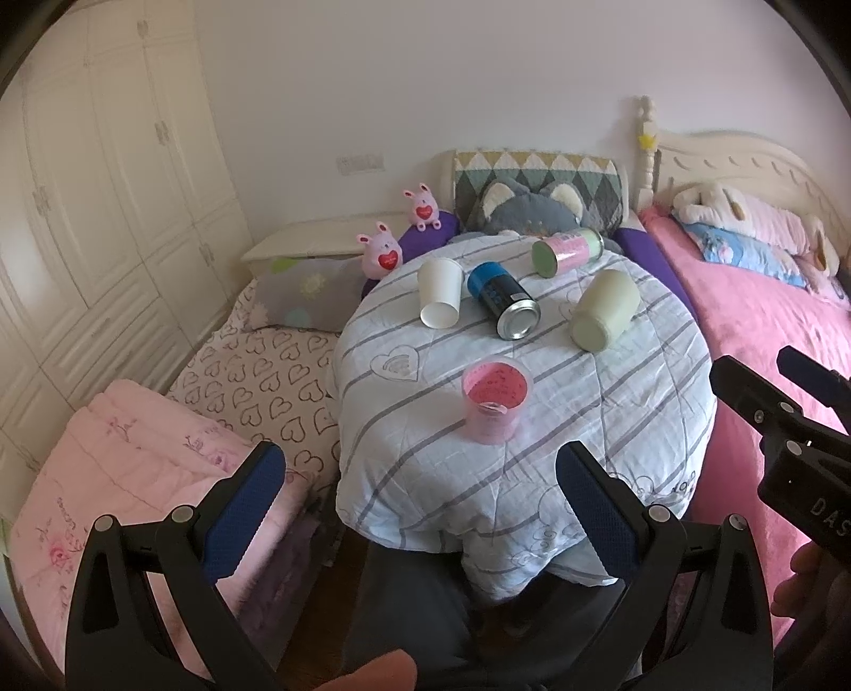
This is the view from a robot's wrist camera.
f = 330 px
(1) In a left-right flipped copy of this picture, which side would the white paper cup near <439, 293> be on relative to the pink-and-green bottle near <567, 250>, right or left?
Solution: right
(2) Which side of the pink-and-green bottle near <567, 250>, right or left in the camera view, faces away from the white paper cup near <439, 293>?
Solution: right
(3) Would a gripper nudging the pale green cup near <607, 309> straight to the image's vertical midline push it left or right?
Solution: left
